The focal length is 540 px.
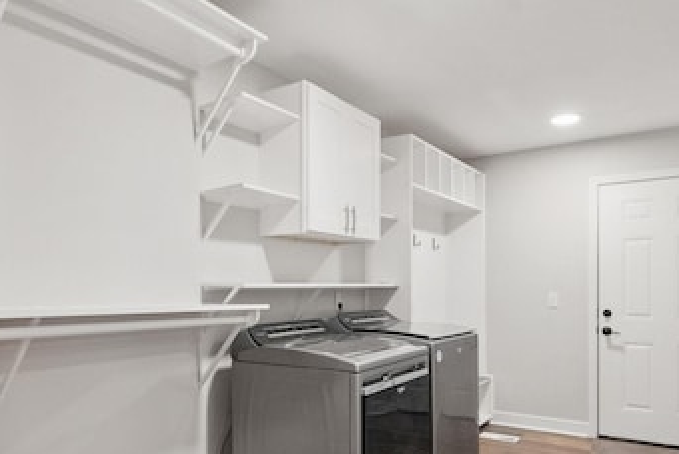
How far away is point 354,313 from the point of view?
323cm

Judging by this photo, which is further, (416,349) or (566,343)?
(566,343)

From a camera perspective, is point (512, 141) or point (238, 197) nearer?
point (238, 197)

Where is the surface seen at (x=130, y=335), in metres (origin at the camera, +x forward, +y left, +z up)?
(2.04, 0.82, -0.43)

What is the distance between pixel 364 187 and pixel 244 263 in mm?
883

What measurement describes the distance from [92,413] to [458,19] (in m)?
2.22

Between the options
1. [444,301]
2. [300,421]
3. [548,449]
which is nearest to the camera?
[300,421]

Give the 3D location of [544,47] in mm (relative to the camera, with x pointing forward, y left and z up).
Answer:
(2833, -1000, 860)

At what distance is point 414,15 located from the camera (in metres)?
2.47

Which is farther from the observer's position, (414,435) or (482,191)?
(482,191)

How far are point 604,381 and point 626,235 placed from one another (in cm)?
116

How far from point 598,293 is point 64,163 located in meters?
3.99

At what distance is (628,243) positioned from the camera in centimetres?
430

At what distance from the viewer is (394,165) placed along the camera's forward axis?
12.4 feet

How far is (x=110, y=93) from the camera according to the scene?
2079mm

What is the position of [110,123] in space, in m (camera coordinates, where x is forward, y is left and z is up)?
(2.07, 0.87, 0.38)

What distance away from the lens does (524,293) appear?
4682mm

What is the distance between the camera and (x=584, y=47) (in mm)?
2845

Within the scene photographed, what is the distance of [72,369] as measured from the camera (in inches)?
72.1

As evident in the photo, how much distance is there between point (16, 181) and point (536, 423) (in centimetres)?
427

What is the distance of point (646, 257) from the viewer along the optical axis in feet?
13.9

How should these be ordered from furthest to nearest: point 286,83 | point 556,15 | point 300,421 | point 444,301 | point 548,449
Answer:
1. point 444,301
2. point 548,449
3. point 286,83
4. point 556,15
5. point 300,421

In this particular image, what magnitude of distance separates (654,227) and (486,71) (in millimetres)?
2130
